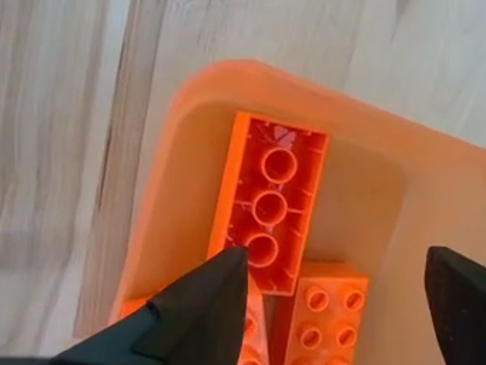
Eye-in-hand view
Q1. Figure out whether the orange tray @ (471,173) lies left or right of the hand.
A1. Right.

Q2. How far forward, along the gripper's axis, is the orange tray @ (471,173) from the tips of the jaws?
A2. ~5 inches.

